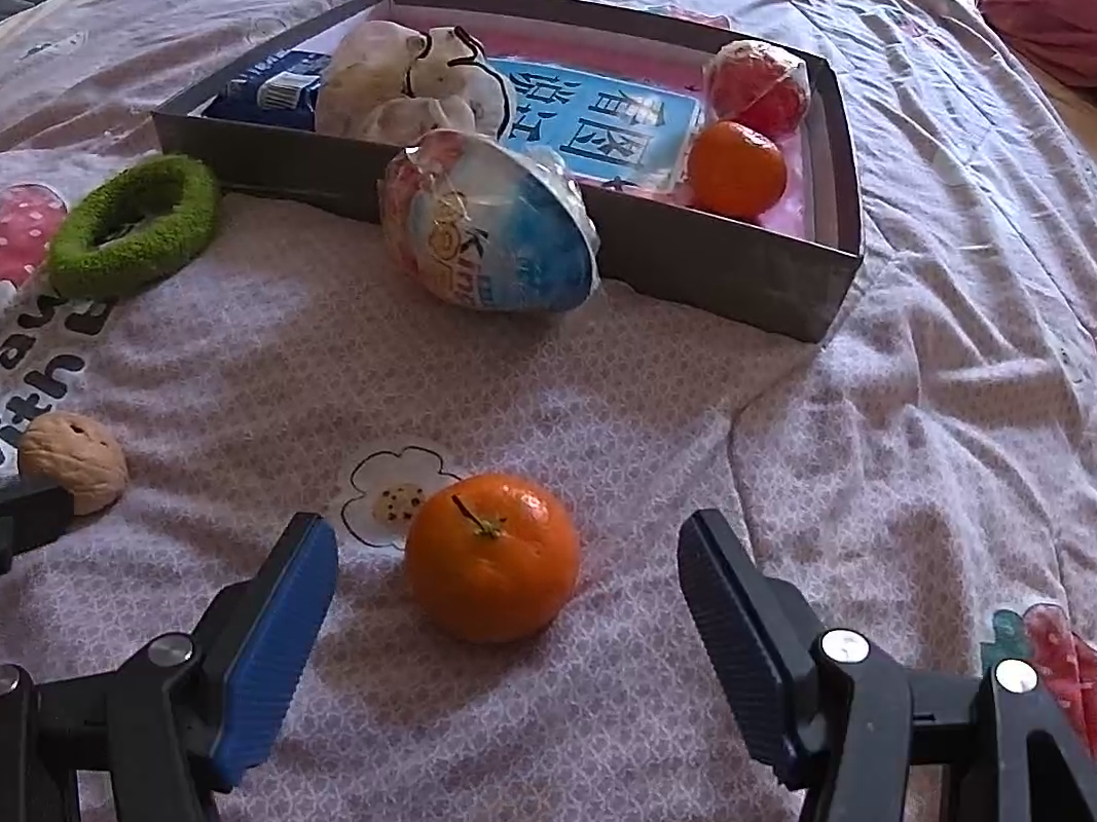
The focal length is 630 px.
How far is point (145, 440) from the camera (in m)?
0.17
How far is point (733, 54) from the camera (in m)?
0.26
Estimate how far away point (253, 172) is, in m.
0.24
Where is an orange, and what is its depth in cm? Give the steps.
Position in the image: (494, 555)
Edges: (404, 558), (581, 558)
Apparent size = 581 - 404 = 177 px
Actual size ≈ 3.9 cm
Distance from the camera = focal length * actual size / apparent size = 630 * 3.9 / 177 = 13.9 cm
